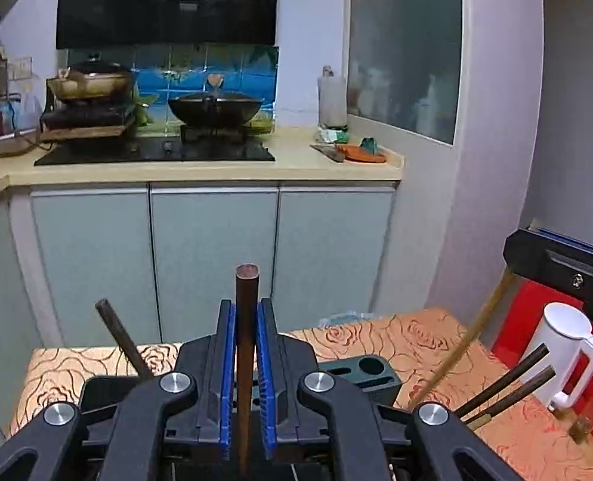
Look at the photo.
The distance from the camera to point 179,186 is 962 mm.
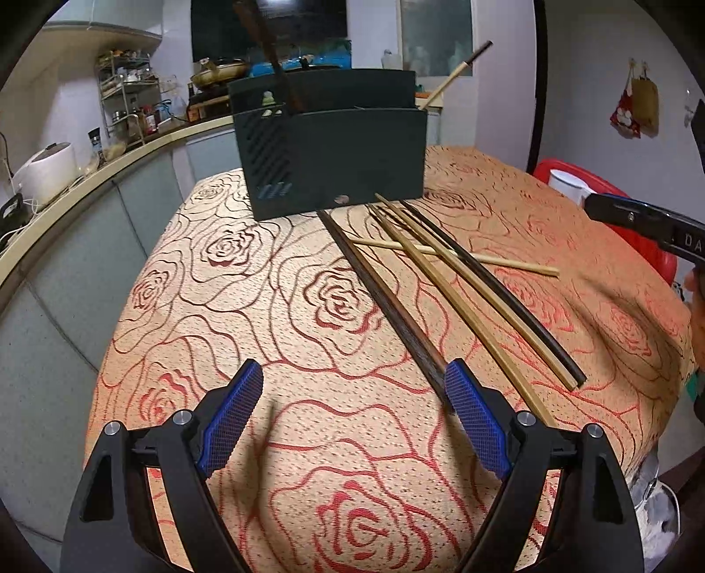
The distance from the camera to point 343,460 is 110 mm.
